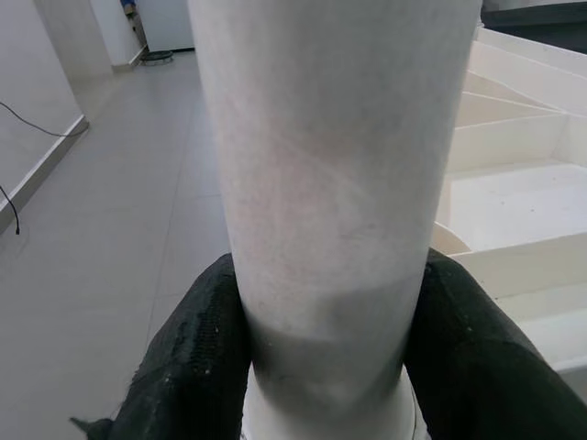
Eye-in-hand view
Query: Compute the depth of the spot at (x=393, y=391) in camera coordinates.
Result: approximately 3 inches
Query: how far away is the spot at (x=473, y=294) from the camera in this shot
Result: approximately 3 inches
Query: What's the depth to the spot at (x=508, y=126)?
Result: approximately 11 inches
Query: depth from camera for the spot at (x=260, y=363)
Result: approximately 3 inches
Query: Check whether the distance from the camera to the spot at (x=206, y=290) is below 5.3 inches. Answer yes or no.
Result: yes
